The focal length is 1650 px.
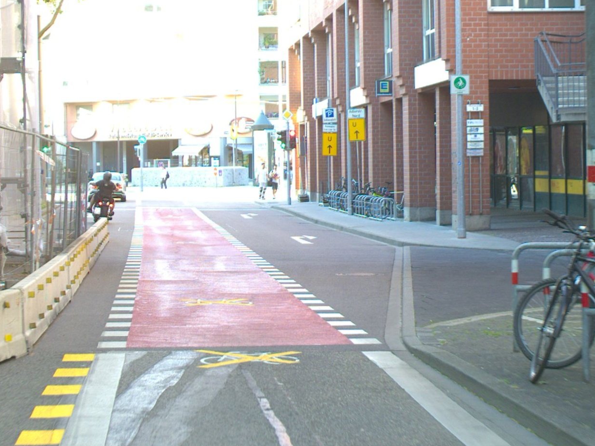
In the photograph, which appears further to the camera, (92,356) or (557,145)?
(557,145)

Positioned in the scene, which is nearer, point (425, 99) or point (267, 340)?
point (267, 340)

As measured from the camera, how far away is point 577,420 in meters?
9.84

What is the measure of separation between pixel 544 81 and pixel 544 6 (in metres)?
1.83

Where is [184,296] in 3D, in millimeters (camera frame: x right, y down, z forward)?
(-1444, 941, 21081)

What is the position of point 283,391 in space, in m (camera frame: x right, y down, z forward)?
(-0.11, 1.22, 12.06)

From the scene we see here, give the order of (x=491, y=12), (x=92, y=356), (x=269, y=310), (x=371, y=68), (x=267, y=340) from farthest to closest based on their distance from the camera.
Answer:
(x=371, y=68) > (x=491, y=12) > (x=269, y=310) > (x=267, y=340) > (x=92, y=356)

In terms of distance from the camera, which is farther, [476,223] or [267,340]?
[476,223]

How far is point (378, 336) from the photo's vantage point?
15.9 metres

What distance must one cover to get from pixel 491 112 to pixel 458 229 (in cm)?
402

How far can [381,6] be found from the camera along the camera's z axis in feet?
178

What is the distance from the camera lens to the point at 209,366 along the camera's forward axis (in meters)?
13.3

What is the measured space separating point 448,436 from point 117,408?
93.3 inches

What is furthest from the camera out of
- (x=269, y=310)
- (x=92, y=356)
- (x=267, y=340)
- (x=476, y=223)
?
(x=476, y=223)

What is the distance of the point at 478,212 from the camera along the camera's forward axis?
3608 centimetres

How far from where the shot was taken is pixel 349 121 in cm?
6477

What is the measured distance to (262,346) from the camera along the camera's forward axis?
14948 millimetres

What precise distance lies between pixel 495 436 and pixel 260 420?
1517 mm

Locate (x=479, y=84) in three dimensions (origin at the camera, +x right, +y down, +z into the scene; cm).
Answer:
(396, -299, 3575)

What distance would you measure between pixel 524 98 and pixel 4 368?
36.4 meters

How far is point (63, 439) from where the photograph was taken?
31.7 ft

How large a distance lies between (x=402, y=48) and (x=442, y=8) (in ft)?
24.8

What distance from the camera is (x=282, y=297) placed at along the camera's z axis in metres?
21.1
